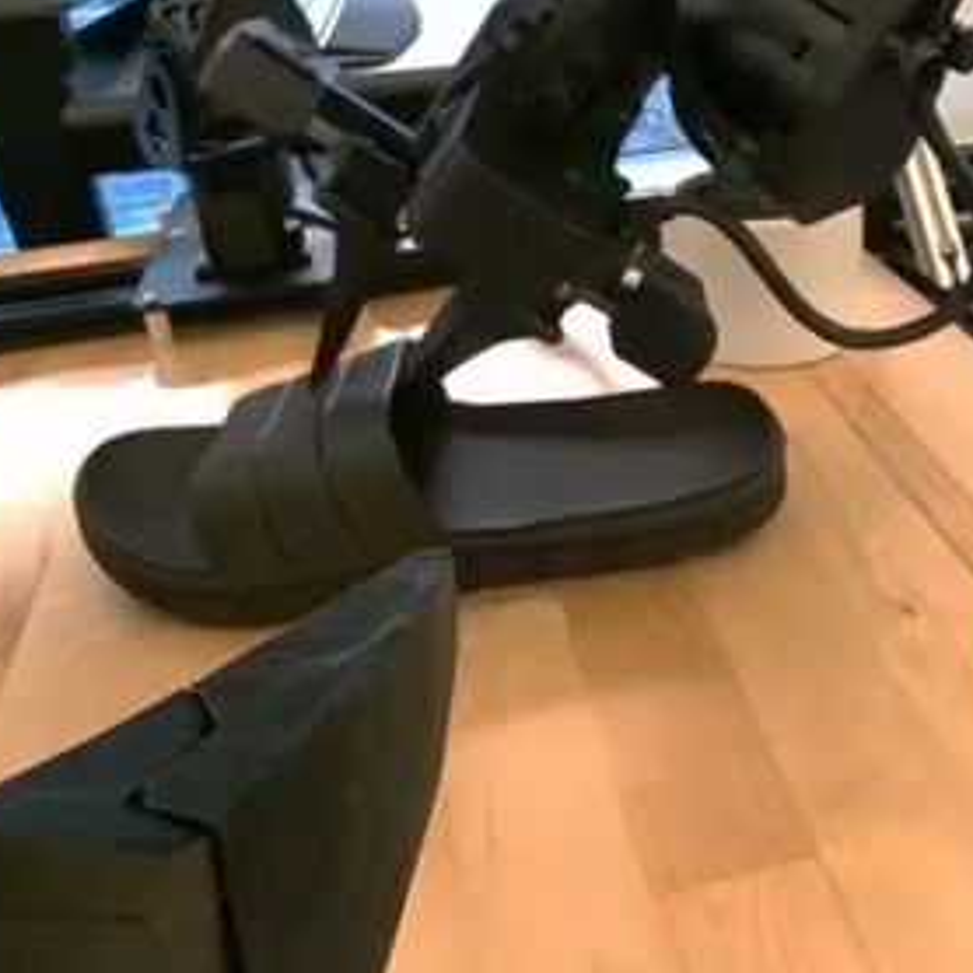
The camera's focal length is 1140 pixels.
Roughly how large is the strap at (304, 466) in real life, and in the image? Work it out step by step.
Actual size ≈ 7.1 cm
Edge pixels: (289, 382), (325, 574)
Size in the image = √((325 - 289)² + (574 - 382)²) = 195 px
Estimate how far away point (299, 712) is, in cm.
7.2
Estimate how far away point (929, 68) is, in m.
0.322
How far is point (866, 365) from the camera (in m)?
0.545
